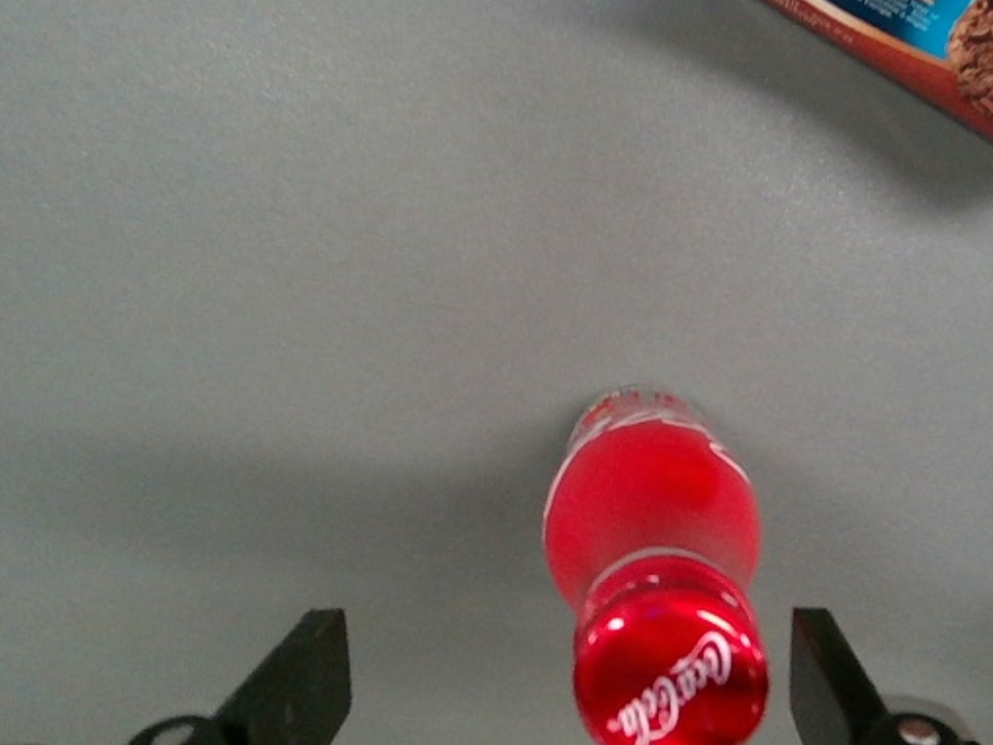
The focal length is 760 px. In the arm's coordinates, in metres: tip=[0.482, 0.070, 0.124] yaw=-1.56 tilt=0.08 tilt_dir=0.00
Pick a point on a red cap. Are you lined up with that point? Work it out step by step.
Red cap: at (671, 681)
Going straight down, the gripper lands at: (563, 619)
Offset right in the image ≈ 0.019 m
Offset up in the image ≈ 0.011 m, after correcting for the viewing angle (in raw pixels, the point is below the landing spot)
Image right, in the arm's axes = (cos(yaw), sin(yaw)) = (cos(-1.56), sin(-1.56)) = (0.011, -1.000)
Image up, in the arm's axes = (-sin(yaw), cos(yaw)) = (1.000, 0.011)
Move = offset right × image right + offset up × image up = 0.019 × (0.011, -1.000) + 0.011 × (1.000, 0.011) = (0.011, -0.019) m
New position = tip + move = (0.482, 0.070) + (0.011, -0.019) = (0.493, 0.051) m
Length of the move = √(0.011² + (-0.019)²) = 0.022 m
Lined up (within 0.02 m)? 0.022 ≥ 0.02, so no
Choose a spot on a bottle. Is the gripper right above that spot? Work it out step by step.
Bottle: at (649, 515)
Going straight down, the gripper lands at: (563, 619)
Offset right in the image ≈ 0.018 m
Offset up in the image ≈ 0.024 m
Image right, in the arm's axes = (cos(yaw), sin(yaw)) = (cos(-1.56), sin(-1.56)) = (0.011, -1.000)
Image up, in the arm's axes = (-sin(yaw), cos(yaw)) = (1.000, 0.011)
Move = offset right × image right + offset up × image up = 0.018 × (0.011, -1.000) + 0.024 × (1.000, 0.011) = (0.024, -0.018) m
New position = tip + move = (0.482, 0.070) + (0.024, -0.018) = (0.506, 0.052) m
Length of the move = √(0.024² + (-0.018)²) = 0.030 m
Lined up (within 0.02 m)? 0.030 ≥ 0.02, so no
